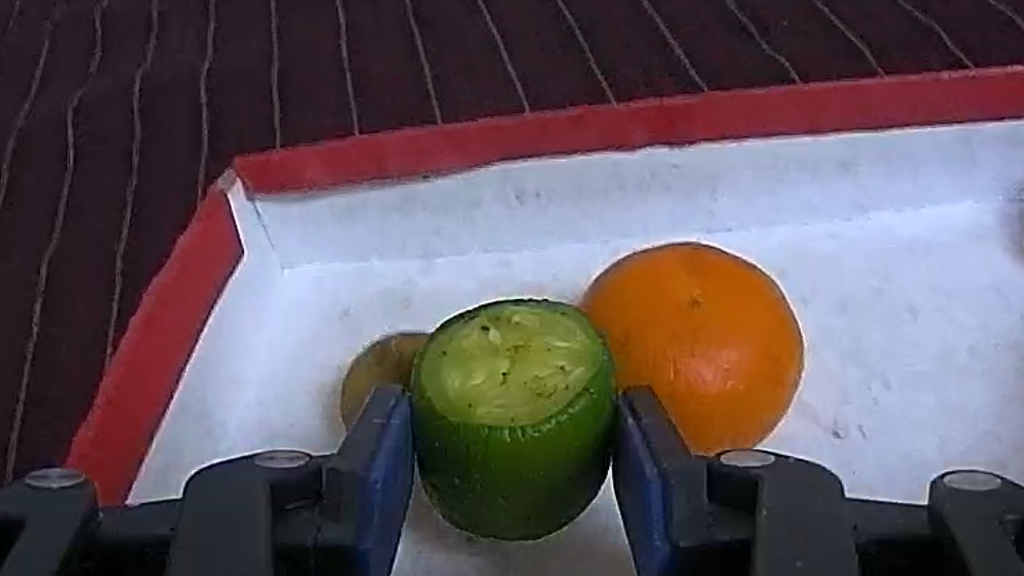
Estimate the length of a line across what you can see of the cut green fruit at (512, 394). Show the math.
True size: about 3.7 cm
Edge pixels: (507, 299), (522, 541)
Size in pixels = sqrt((522 - 507)^2 + (541 - 299)^2) = 242 px
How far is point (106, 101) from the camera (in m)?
0.344
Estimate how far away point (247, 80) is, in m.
0.336
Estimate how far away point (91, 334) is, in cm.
25.2
